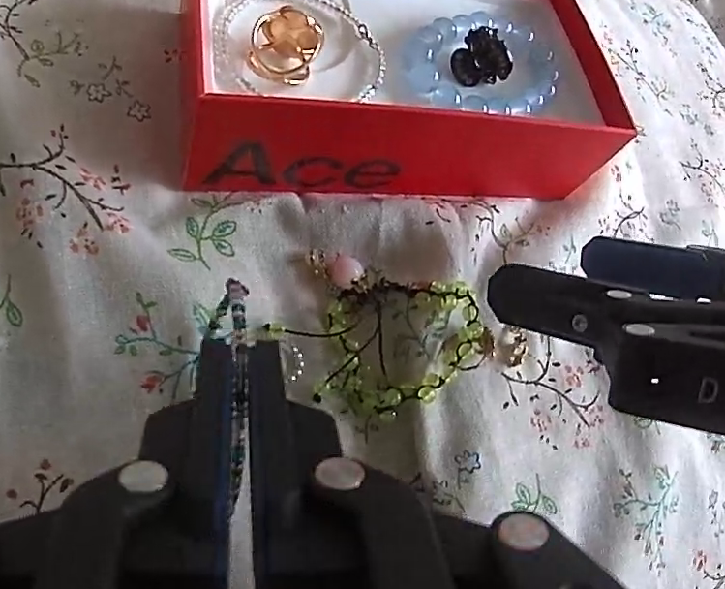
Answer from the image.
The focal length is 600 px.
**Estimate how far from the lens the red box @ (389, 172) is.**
The depth is 9 in.

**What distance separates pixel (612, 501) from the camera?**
It's about 9 in away.

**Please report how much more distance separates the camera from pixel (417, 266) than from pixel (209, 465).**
I'd say 6 in.

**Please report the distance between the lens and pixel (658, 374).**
I'd say 5 in.

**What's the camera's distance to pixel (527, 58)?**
It's 9 in away.

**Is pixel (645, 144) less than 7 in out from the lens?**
no

